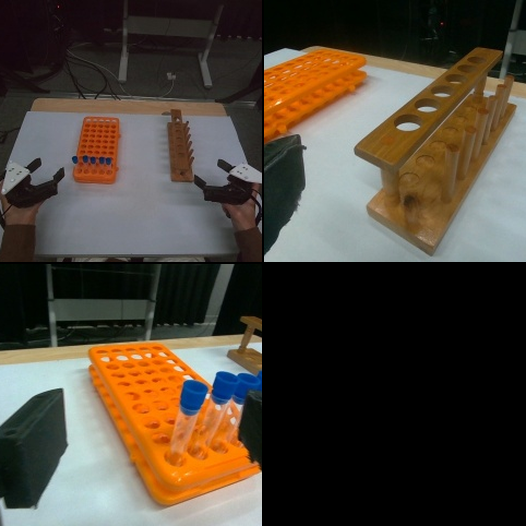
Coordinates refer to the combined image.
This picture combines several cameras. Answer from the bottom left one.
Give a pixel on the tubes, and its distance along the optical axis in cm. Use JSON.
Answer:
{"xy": [215, 415], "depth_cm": 17.5}

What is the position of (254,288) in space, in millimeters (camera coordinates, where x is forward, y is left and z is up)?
(1297, -683, 586)

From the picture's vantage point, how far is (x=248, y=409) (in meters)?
0.092

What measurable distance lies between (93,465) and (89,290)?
196.0 cm

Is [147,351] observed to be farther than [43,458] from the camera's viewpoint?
Yes

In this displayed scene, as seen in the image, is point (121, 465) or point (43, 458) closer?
point (43, 458)

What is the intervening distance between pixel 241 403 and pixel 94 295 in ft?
6.651

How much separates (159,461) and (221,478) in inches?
2.51

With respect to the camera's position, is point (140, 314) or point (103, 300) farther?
point (140, 314)

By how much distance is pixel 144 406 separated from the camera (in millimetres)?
249

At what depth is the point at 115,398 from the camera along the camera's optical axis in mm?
259

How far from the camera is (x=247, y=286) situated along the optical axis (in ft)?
4.428

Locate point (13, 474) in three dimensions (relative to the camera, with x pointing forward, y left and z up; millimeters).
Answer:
(67, 33, -22)

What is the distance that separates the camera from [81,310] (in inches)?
67.17

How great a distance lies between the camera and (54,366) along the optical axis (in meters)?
0.391

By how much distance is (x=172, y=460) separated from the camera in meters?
0.197

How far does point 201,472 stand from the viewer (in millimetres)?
186

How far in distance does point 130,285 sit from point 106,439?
210.0 centimetres
